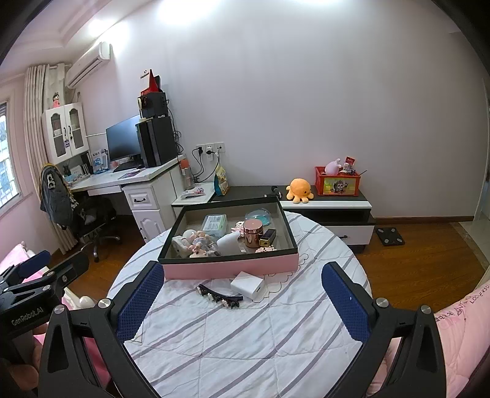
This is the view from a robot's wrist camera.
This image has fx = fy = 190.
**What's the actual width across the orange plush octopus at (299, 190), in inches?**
About 6.6in.

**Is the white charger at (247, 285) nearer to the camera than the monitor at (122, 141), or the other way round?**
The white charger.

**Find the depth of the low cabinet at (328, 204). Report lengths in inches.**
About 46.7in.

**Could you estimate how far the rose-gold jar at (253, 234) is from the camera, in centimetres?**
About 41.6cm.

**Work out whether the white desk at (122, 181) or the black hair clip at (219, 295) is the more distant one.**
The white desk.

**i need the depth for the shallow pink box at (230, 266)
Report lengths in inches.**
About 13.8in.

